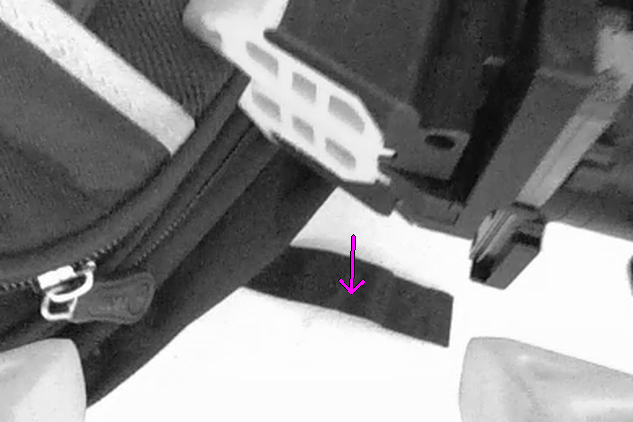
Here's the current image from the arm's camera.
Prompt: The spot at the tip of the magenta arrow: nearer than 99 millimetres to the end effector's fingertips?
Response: nope

